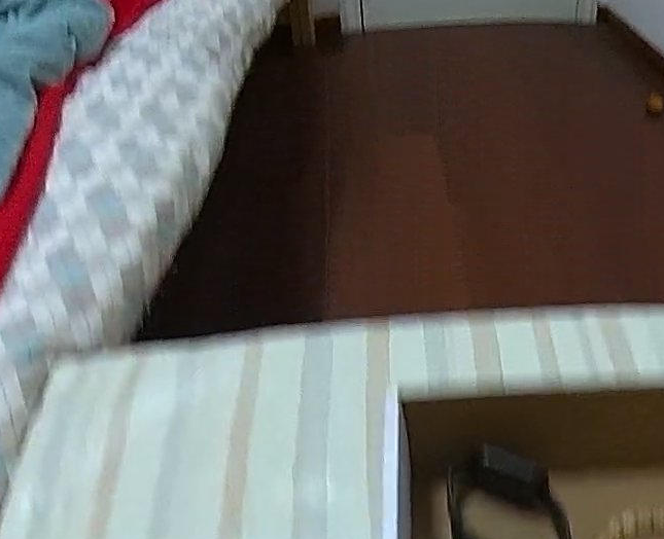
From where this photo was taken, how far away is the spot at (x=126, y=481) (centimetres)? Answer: approx. 34 centimetres
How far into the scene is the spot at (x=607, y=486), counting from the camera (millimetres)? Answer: approx. 286 millimetres
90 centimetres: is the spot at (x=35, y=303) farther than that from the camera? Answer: nope
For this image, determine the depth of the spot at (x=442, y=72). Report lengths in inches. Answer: approx. 73 inches
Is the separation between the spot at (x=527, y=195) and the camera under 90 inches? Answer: yep
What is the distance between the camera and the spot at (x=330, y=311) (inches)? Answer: approx. 43 inches
